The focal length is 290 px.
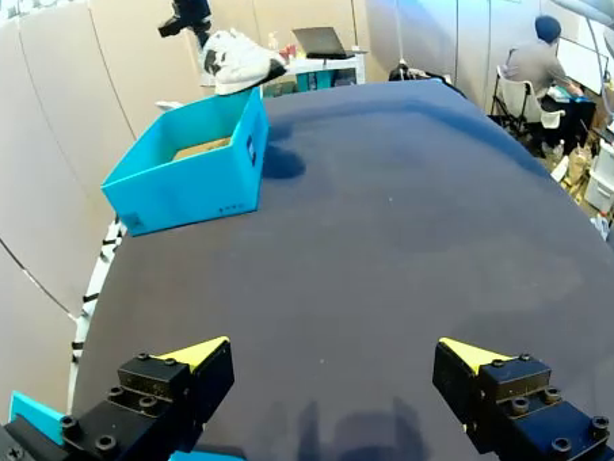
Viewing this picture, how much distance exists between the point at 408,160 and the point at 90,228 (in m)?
2.09

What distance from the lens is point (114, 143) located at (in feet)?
6.37

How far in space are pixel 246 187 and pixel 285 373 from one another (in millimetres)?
318

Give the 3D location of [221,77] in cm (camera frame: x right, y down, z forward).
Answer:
(-16.1, -27.5, 45.3)

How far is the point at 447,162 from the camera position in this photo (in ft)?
1.77

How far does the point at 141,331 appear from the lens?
37.9 cm

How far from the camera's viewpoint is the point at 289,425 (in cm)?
26.2

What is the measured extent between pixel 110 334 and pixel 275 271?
317 mm

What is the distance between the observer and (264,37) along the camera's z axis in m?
2.01

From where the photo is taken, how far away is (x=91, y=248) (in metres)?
1.63

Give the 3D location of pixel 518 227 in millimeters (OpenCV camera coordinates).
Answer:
(352, -7, 385)

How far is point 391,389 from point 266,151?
1.943ft

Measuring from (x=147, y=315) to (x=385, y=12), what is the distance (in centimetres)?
238.2

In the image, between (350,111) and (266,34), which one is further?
(266,34)

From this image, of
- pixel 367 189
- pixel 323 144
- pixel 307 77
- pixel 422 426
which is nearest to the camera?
pixel 422 426

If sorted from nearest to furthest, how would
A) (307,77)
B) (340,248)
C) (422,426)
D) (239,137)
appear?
1. (422,426)
2. (340,248)
3. (239,137)
4. (307,77)

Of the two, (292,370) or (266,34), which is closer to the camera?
(292,370)

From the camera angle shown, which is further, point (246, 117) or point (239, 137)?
point (246, 117)

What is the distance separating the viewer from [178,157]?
0.77m

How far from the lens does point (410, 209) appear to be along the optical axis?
0.46 metres

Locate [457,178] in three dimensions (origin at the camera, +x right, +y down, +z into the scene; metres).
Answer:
(0.290, -0.103, 0.496)

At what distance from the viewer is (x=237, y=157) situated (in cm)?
46.1

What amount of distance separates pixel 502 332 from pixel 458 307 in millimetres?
69
